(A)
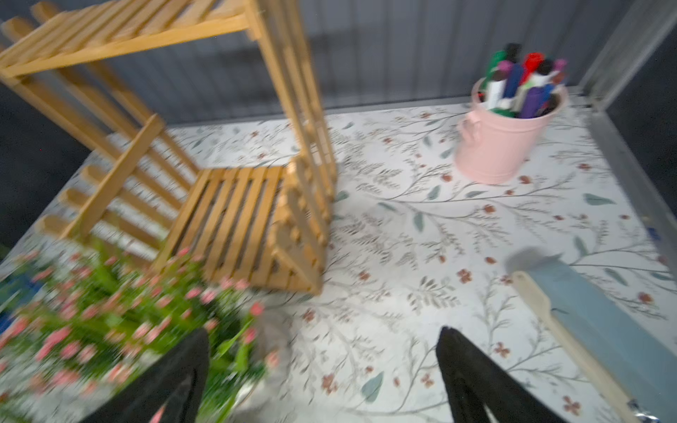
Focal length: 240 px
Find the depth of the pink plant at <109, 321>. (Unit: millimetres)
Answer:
Approx. 213 mm
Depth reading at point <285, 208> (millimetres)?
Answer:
Approx. 224 mm
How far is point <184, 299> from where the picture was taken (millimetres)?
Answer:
Approx. 210 mm
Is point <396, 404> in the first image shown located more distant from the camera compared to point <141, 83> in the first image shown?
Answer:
Nope
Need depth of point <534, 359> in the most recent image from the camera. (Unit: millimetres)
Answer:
Approx. 251 mm
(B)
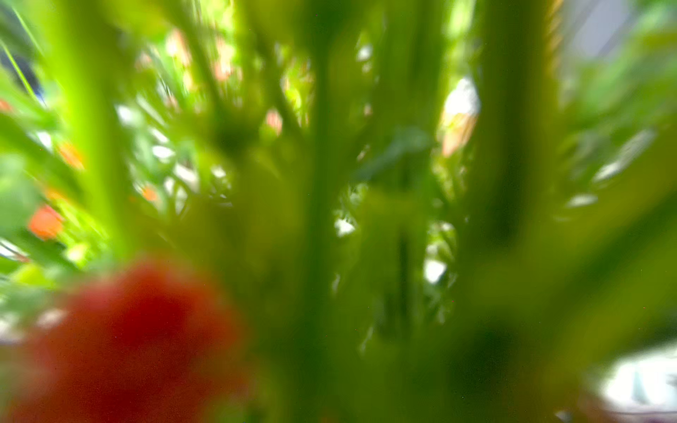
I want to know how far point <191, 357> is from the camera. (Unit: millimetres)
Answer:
Approx. 67 mm
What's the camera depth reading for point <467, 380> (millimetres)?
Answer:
Approx. 70 mm
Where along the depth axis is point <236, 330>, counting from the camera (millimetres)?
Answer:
Approx. 74 mm
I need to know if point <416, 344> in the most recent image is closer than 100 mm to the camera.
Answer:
Yep
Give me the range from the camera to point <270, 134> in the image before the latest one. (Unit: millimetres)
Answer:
Approx. 542 mm
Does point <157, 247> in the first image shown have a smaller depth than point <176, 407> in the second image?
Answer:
Nope
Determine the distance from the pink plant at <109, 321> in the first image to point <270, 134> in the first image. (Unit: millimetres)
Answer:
Approx. 421 mm
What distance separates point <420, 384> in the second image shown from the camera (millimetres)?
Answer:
Approx. 73 mm
